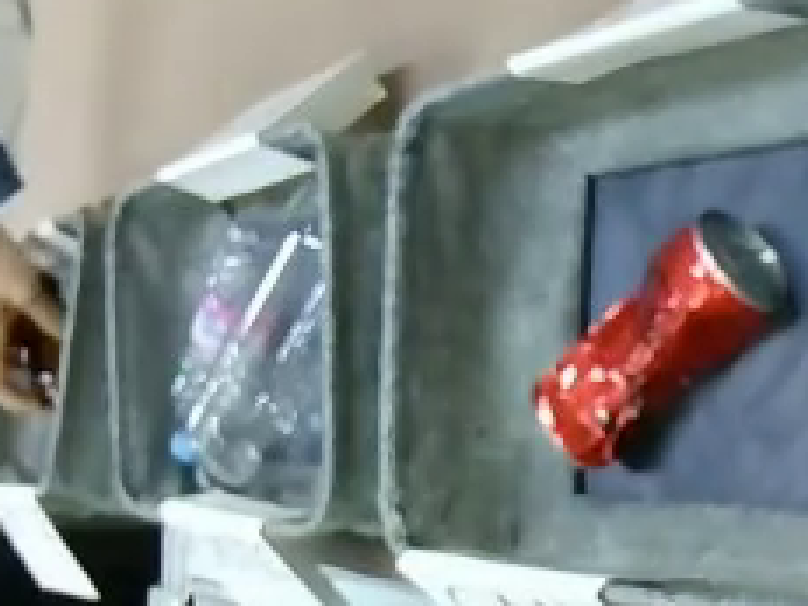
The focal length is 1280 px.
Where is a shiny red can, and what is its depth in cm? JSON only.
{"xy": [655, 338], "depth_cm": 54.2}
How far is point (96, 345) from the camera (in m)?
0.907
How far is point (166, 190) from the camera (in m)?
0.832
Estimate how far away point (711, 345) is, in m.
0.540
